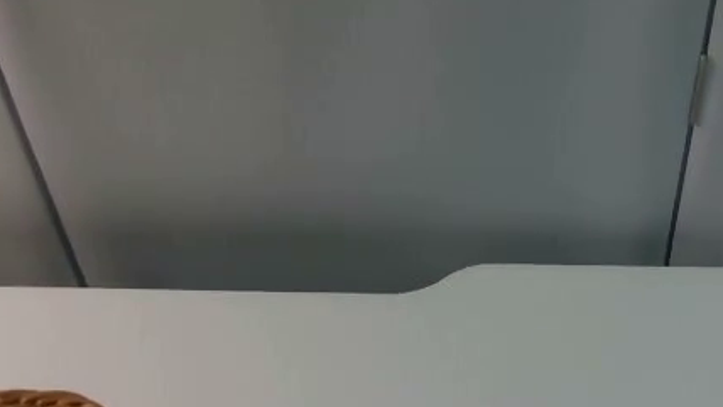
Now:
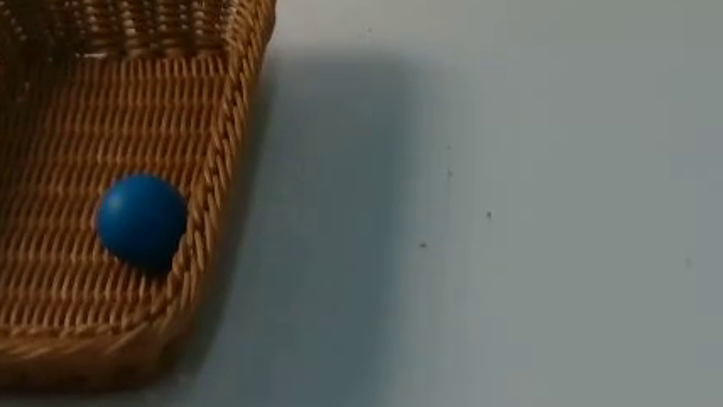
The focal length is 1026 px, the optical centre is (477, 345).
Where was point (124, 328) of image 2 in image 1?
out of view
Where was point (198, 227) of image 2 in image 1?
out of view
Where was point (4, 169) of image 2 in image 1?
out of view
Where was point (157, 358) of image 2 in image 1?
out of view
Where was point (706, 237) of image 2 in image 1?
out of view
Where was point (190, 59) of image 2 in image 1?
out of view
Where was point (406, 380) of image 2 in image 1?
out of view
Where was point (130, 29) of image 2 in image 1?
out of view
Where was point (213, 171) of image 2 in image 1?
out of view
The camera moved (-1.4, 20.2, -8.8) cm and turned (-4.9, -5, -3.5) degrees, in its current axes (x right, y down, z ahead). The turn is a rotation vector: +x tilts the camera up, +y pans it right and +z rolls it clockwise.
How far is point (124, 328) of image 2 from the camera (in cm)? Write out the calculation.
Same point in image 1: out of view, so can't triangulate
Depth ≈ 44.4 cm
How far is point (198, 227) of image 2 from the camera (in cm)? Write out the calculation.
Same point in image 1: out of view, so can't triangulate
Depth ≈ 47.9 cm
